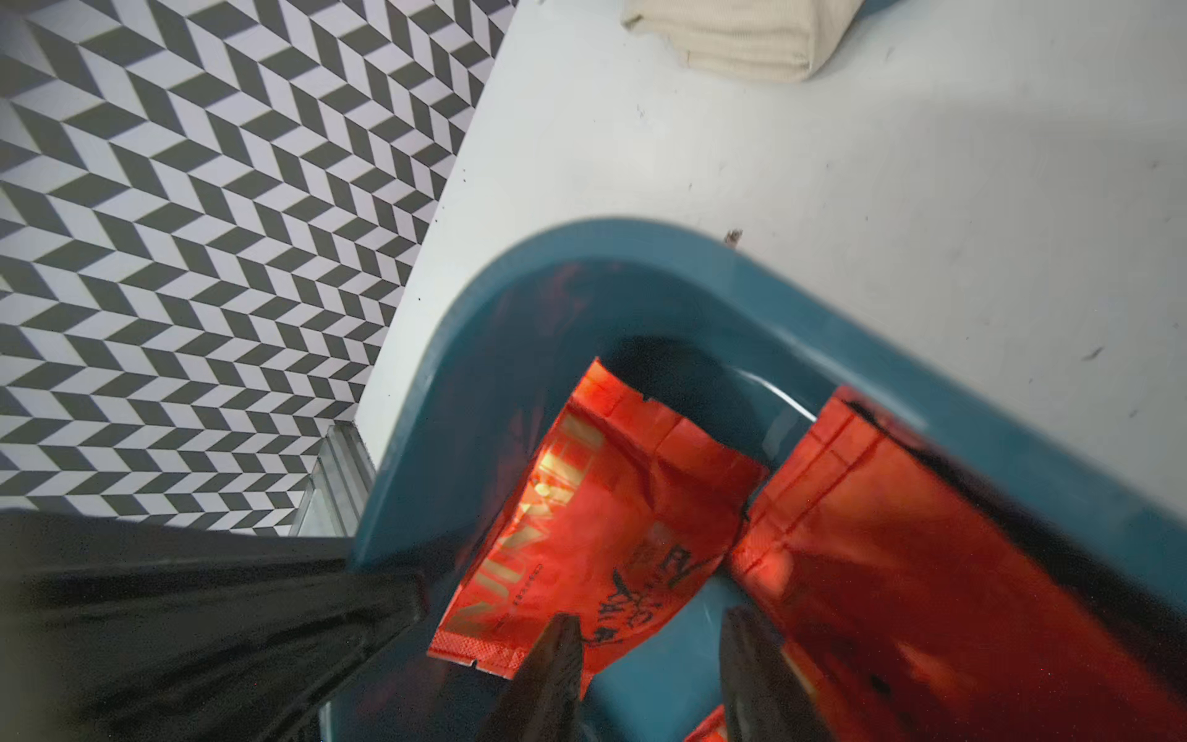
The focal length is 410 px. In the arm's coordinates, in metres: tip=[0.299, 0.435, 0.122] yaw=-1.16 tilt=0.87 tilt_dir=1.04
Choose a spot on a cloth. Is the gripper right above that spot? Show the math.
Cloth: pixel (745, 31)
Spot straight below the gripper: (680, 588)
Gap right in the image ≈ 0.017 m
Gap up in the image ≈ 0.217 m
Image right, in the arm's axes = (cos(yaw), sin(yaw)) = (cos(-1.16), sin(-1.16)) = (0.399, -0.917)
Image up, in the arm's axes = (-sin(yaw), cos(yaw)) = (0.917, 0.399)
Move = gap right · image right + gap up · image up = 0.017 · (0.399, -0.917) + 0.217 · (0.917, 0.399) = (0.206, 0.071) m
New position = tip + move = (0.299, 0.435) + (0.206, 0.071) = (0.505, 0.506) m
Length of the move = √(0.206² + 0.071²) = 0.218 m
Lined up (within 0.02 m)? 0.218 ≥ 0.02, so no
